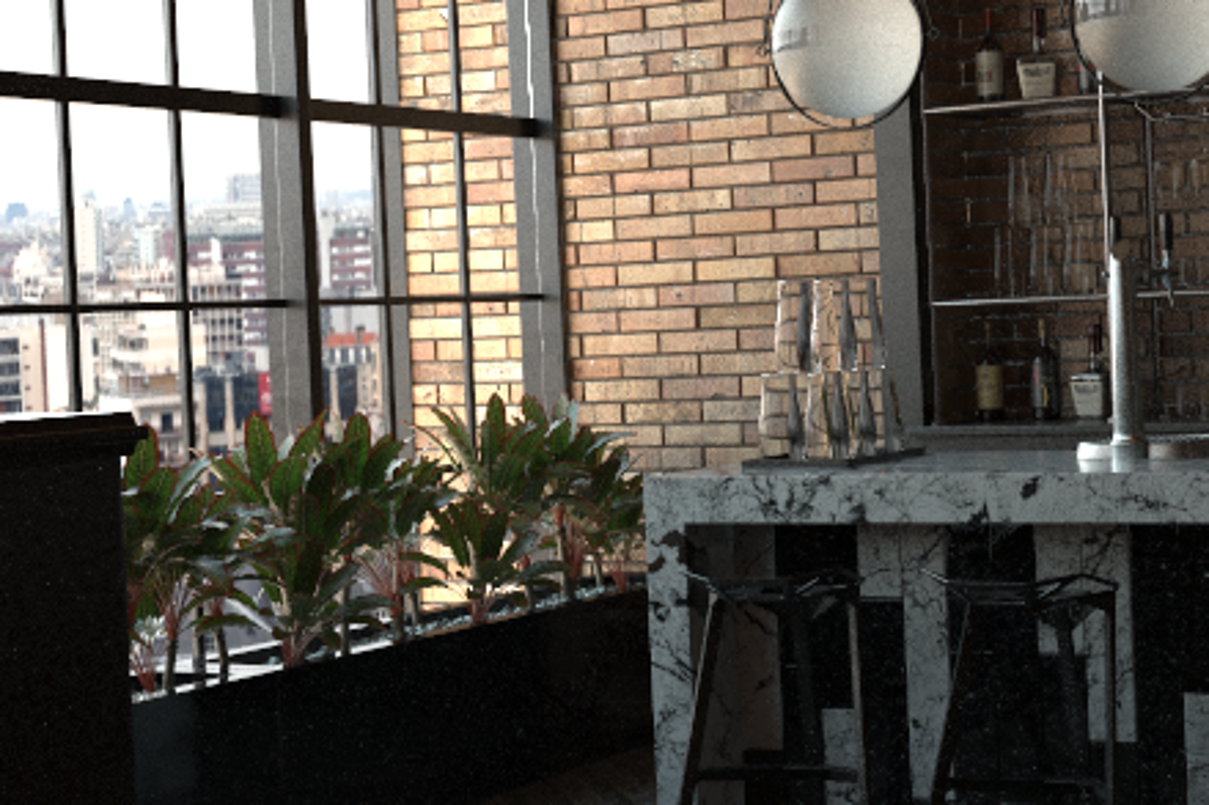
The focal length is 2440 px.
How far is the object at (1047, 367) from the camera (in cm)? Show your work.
Edges: (1047, 328), (1047, 422)
Physical size ≈ 27.7 cm
Size in pixels = 422 - 328 = 94 px
Depth = focal length * physical size / size in pixels = 2440 * 27.7 / 94 = 719.0 cm
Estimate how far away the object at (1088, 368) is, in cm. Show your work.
Edges: (1093, 322), (1093, 423)
Physical size ≈ 29.3 cm
Size in pixels = 423 - 322 = 101 px
Depth = focal length * physical size / size in pixels = 2440 * 29.3 / 101 = 707.8 cm
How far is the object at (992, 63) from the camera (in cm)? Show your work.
Edges: (985, 12), (992, 102)
Physical size ≈ 27.1 cm
Size in pixels = sqrt((992 - 985)^2 + (102 - 12)^2) = 90 px
Depth = focal length * physical size / size in pixels = 2440 * 27.1 / 90 = 734.7 cm
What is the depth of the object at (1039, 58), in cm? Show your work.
Edges: (1034, 5), (1046, 100)
Physical size ≈ 28.2 cm
Size in pixels = sqrt((1046 - 1034)^2 + (100 - 5)^2) = 96 px
Depth = focal length * physical size / size in pixels = 2440 * 28.2 / 96 = 716.8 cm
